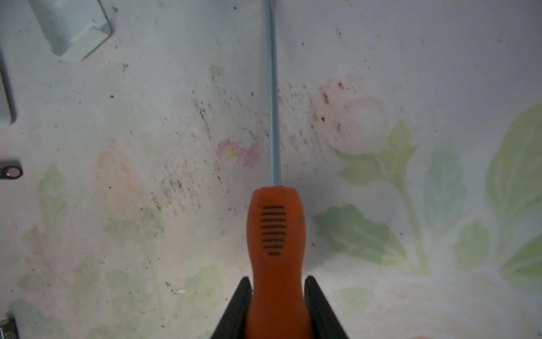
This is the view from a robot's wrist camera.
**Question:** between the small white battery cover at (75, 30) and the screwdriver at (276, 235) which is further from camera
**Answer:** The small white battery cover.

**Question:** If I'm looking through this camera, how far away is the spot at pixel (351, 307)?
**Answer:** 5 inches.

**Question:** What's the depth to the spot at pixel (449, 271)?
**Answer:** 4 inches.

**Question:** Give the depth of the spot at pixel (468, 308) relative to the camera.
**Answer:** 4 inches.

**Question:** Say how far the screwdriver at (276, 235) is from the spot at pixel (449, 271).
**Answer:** 4 inches.

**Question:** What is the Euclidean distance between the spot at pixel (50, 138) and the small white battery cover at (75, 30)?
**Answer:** 3 inches.

